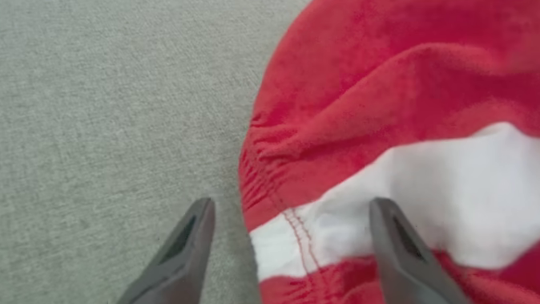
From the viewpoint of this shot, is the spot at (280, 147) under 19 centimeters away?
yes
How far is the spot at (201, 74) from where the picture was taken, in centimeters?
18.2 centimeters
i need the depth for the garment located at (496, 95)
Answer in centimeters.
8.5 centimeters
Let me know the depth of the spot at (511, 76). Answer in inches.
3.3 inches
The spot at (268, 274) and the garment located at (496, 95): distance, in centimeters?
6.9 centimeters
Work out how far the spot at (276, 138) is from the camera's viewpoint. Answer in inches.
4.3 inches
